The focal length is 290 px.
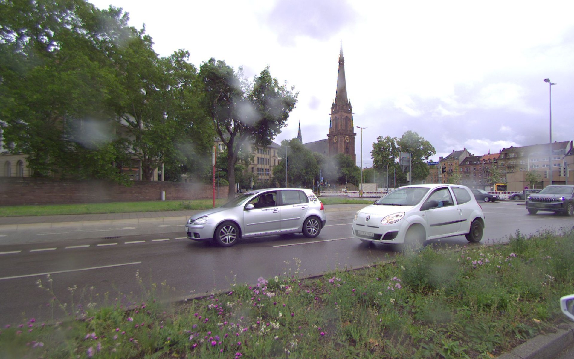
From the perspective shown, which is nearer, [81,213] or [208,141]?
[81,213]

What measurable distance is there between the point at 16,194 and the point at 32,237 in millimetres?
21459

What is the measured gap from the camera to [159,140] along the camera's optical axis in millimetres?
30949

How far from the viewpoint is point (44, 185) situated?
2627 centimetres

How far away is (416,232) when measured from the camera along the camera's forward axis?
666cm

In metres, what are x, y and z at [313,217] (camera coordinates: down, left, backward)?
(1.01, -0.71, -8.74)

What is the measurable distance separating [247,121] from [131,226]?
527 inches

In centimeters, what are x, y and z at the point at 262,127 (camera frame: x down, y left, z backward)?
(-412, 215, -2356)

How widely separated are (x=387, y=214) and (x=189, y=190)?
38.4 meters

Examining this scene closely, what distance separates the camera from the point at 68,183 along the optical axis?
27.9 m

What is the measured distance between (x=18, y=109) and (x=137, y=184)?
14.1m

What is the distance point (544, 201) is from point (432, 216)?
1442 centimetres

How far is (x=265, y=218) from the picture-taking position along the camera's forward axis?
7977 mm

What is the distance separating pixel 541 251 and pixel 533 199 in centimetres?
1494

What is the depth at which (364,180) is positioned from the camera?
66.0 metres

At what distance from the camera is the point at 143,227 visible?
438 inches

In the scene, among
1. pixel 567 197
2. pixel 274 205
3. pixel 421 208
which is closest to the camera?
pixel 421 208

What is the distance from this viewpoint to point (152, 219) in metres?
13.1

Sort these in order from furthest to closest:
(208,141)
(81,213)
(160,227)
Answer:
(208,141)
(81,213)
(160,227)

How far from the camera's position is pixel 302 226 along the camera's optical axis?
8.58m

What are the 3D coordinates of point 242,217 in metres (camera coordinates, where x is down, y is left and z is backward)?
(0.91, 1.21, -7.64)

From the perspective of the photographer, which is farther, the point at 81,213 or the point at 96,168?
the point at 96,168
